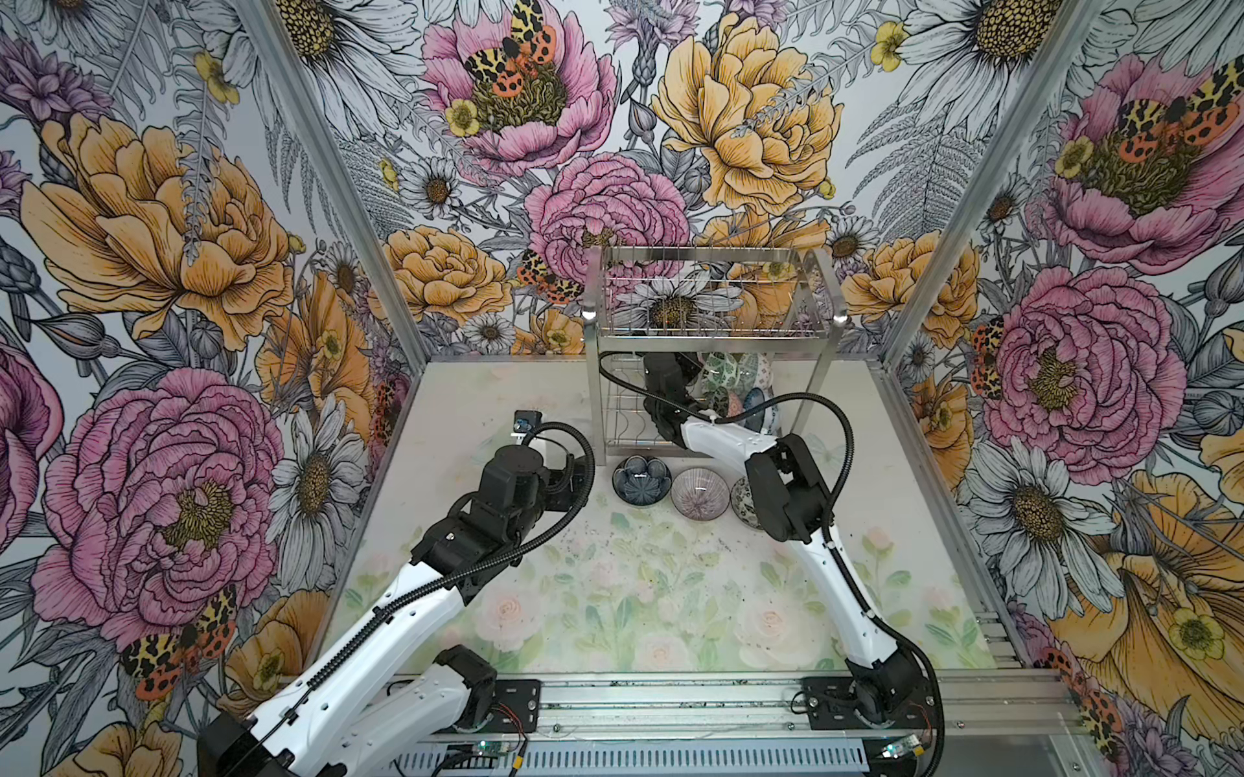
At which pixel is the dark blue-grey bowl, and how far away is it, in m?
(639, 480), 0.994 m
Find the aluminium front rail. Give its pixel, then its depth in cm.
(676, 705), 76.7 cm
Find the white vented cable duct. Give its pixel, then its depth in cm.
(816, 757), 71.9 cm
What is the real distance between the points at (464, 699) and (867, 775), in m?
0.58
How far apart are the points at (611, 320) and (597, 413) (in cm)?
32.0
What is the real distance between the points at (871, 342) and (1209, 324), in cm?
68.4
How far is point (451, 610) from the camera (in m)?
0.50
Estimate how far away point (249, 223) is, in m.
0.71
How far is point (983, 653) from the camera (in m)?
0.81
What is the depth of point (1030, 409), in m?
0.84
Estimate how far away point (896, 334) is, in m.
1.21
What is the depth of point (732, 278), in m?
1.10
